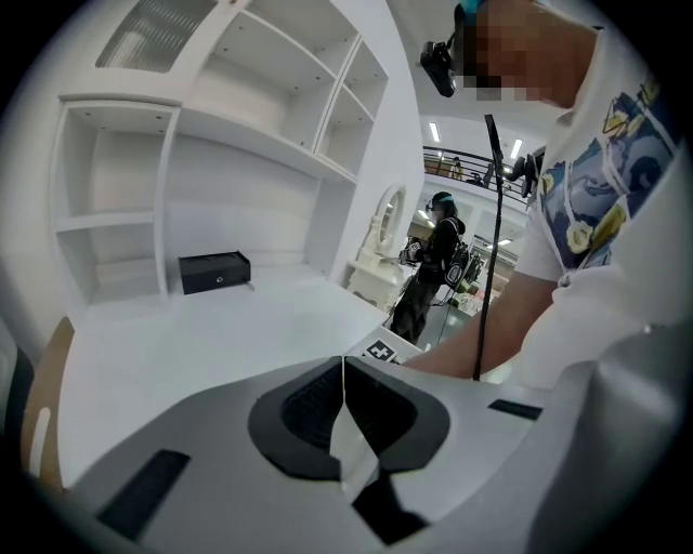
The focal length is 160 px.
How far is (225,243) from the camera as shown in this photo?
0.56m

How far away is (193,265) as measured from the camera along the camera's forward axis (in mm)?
421

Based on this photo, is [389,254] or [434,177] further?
[434,177]

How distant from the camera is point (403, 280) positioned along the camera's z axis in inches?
52.22

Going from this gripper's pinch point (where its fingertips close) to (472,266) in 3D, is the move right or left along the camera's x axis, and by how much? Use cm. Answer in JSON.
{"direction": "right", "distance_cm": 104.9}

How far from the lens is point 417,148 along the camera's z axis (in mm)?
1457

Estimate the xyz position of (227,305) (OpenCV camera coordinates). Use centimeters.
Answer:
(-35.1, 8.3, 42.8)

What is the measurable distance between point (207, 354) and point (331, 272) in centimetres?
65.5

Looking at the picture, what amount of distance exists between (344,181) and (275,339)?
2.242ft

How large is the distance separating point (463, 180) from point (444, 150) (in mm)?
886

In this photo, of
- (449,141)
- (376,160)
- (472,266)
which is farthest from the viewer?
(449,141)

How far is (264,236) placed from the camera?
0.69 metres

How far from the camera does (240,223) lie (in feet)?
1.89

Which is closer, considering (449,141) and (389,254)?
(389,254)

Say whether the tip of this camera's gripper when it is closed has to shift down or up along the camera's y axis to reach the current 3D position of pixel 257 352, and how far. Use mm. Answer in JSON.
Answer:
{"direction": "down", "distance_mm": 116}

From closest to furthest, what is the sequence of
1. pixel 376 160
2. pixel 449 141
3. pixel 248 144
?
pixel 248 144, pixel 376 160, pixel 449 141

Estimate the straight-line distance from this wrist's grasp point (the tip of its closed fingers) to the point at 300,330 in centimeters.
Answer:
37.5

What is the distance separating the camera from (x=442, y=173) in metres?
3.16

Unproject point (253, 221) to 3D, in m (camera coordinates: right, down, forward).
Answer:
(-0.384, -0.241, 0.619)

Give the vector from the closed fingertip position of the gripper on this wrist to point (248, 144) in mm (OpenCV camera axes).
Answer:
(-309, -473, 272)

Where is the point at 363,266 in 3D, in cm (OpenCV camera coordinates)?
(15.1, -9.5, 133.0)

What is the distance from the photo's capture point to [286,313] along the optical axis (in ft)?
1.63

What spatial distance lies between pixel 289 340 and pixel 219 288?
1.061ft

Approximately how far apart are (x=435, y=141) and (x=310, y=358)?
16.862ft

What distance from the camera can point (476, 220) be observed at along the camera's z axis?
2829 mm

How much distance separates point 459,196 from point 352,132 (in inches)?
139.06

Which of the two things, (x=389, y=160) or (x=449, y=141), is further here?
(x=449, y=141)
